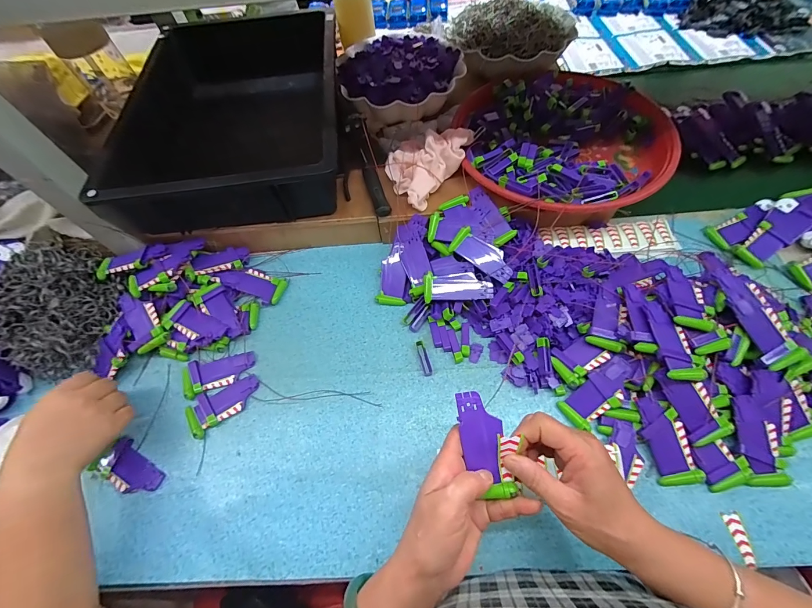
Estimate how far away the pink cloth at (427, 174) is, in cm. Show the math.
Endpoints: (469, 129), (409, 204)
Real size ≈ 14.0 cm
Size in the image = sqrt((469 - 409)^2 + (204 - 129)^2) = 96 px
Focal length ≈ 340 px
Distance = focal length * real size / size in the image = 340 * 14.0 / 96 = 49.6 cm
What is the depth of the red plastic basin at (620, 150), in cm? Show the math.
Endpoints: (451, 126), (676, 126)
Real size ≈ 34.7 cm
Size in the image = 676 - 451 = 225 px
Distance = focal length * real size / size in the image = 340 * 34.7 / 225 = 52.4 cm
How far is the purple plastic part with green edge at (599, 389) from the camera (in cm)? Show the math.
Endpoints: (567, 419), (631, 366)
Real size ≈ 9.5 cm
Size in the image = sqrt((631 - 567)^2 + (419 - 366)^2) = 83 px
Distance = focal length * real size / size in the image = 340 * 9.5 / 83 = 38.9 cm
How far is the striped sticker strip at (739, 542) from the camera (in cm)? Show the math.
Endpoints: (728, 513), (756, 568)
Real size ≈ 6.2 cm
Size in the image = sqrt((756 - 728)^2 + (568 - 513)^2) = 62 px
Distance = focal length * real size / size in the image = 340 * 6.2 / 62 = 34.0 cm
